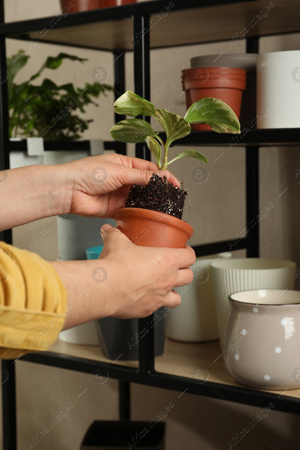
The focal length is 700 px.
In this image, the depth of the tall white ceramic pot at (246, 281) is roughly 110 cm.
Looking through the camera, the vertical metal post at (253, 178) is about 131 cm away.
The span of the white planter at (195, 306) along its longest direction is 15 cm.
In this image, the depth of the houseplant at (162, 194) is roughly 93 cm.
